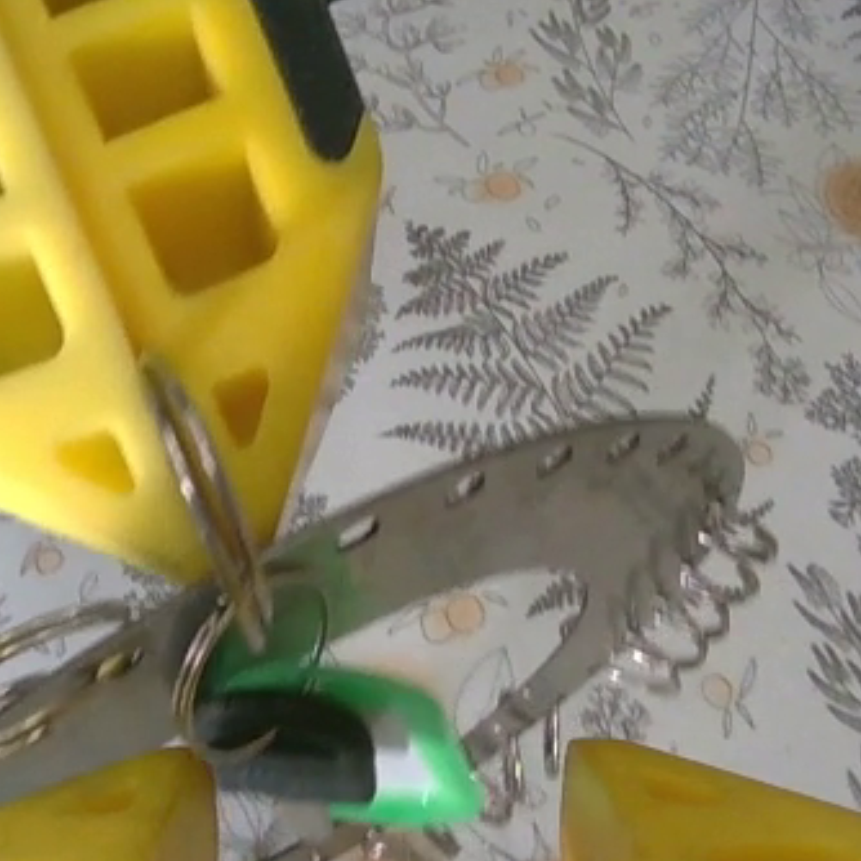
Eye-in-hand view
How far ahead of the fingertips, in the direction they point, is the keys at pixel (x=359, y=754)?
That'd be 8 millimeters.
